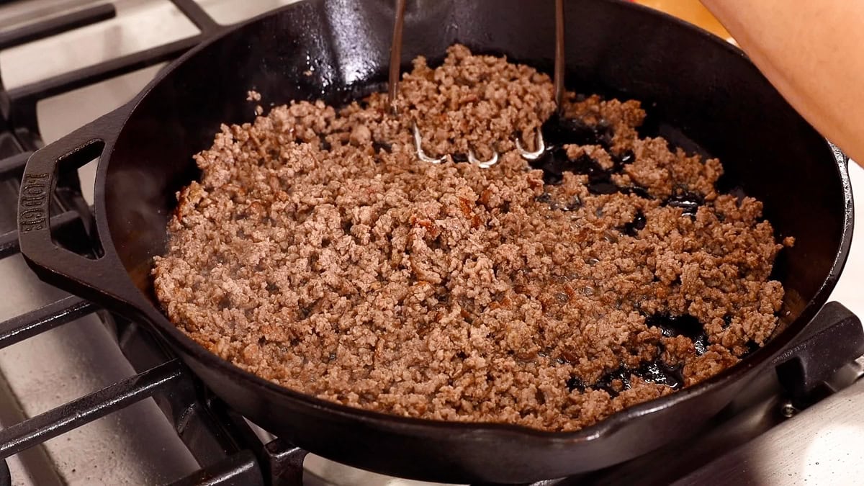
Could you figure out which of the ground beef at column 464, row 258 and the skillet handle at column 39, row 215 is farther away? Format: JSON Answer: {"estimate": "ground beef"}
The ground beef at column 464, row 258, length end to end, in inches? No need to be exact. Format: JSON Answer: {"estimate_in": 11}
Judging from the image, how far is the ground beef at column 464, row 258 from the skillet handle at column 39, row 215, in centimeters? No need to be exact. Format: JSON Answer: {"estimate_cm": 18}
